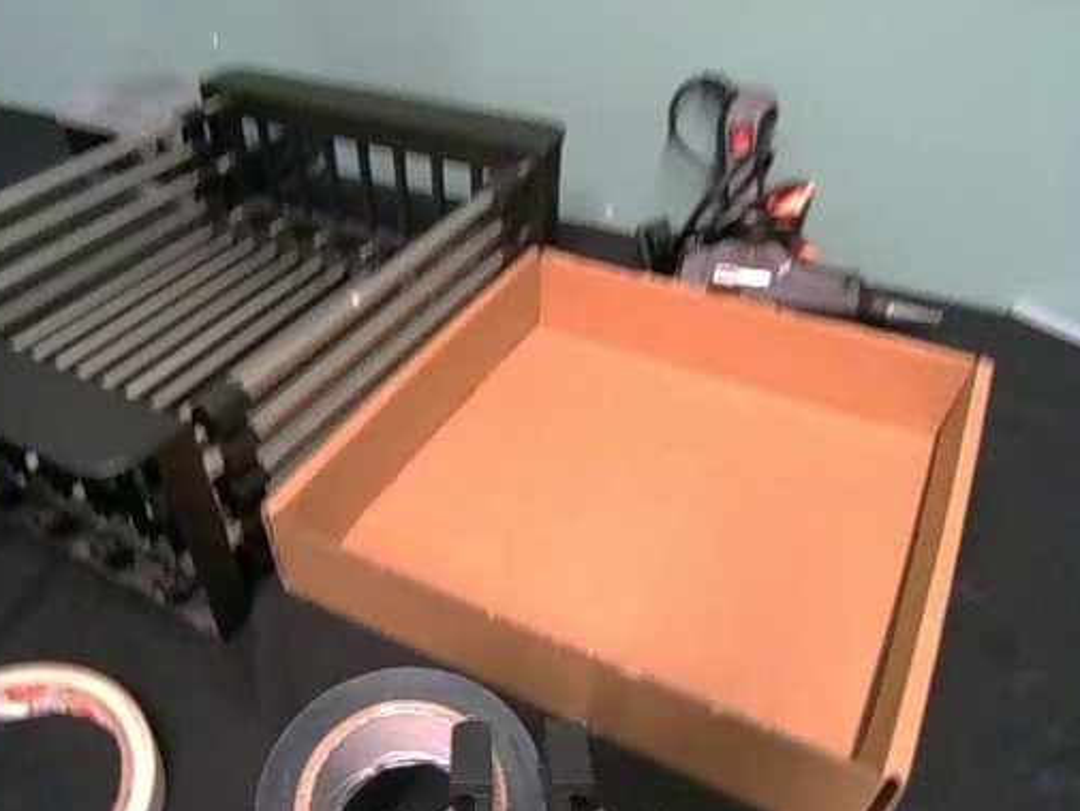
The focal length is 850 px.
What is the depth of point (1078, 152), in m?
0.366
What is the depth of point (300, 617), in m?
0.293
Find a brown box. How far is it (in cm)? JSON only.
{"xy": [655, 480], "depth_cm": 33.8}
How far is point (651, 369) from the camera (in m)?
0.394
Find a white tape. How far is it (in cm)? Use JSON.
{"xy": [16, 698], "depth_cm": 26.5}
